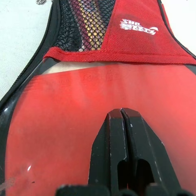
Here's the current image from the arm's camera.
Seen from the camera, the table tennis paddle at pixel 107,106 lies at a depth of 10 cm.
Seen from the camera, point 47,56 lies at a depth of 12 cm.
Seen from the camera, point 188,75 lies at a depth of 12 cm.
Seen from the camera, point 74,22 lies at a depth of 13 cm.
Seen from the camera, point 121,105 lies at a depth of 11 cm.
